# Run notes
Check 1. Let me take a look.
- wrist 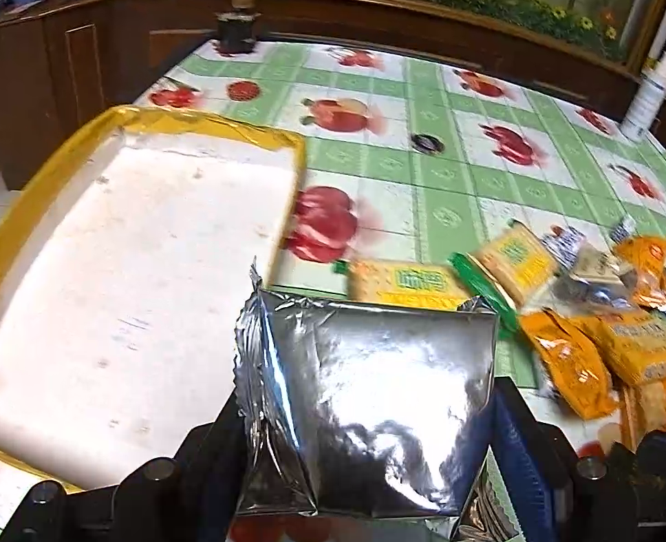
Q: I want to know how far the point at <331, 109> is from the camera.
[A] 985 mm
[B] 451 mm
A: [B] 451 mm
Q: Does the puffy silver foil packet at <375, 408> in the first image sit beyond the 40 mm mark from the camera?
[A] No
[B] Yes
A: [B] Yes
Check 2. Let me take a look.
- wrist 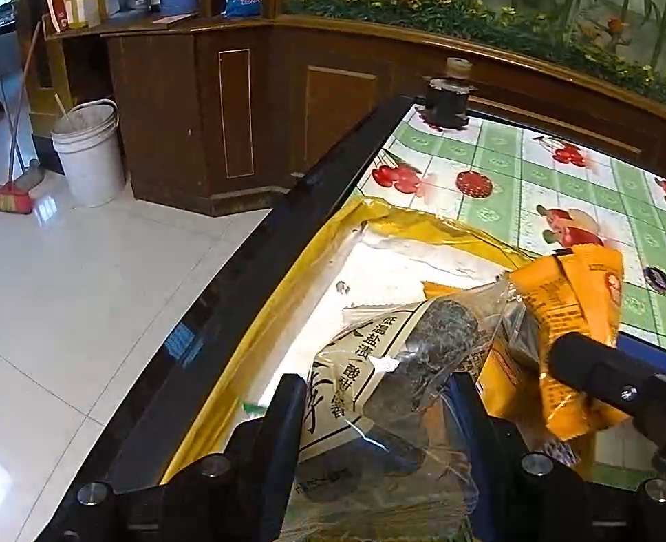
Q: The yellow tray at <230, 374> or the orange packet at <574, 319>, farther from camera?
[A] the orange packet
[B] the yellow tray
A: [B] the yellow tray
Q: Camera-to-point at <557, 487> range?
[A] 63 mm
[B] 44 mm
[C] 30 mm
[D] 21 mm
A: [A] 63 mm
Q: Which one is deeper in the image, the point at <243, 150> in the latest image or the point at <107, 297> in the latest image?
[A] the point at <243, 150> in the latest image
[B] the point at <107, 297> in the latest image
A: [A] the point at <243, 150> in the latest image
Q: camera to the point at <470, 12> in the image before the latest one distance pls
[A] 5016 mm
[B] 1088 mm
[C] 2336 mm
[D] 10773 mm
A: [B] 1088 mm
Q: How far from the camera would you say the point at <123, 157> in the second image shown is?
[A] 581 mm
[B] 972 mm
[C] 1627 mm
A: [C] 1627 mm
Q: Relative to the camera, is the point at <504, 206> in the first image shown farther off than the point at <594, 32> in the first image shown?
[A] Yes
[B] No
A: [B] No
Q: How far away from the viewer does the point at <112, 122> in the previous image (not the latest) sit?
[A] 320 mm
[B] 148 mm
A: [A] 320 mm
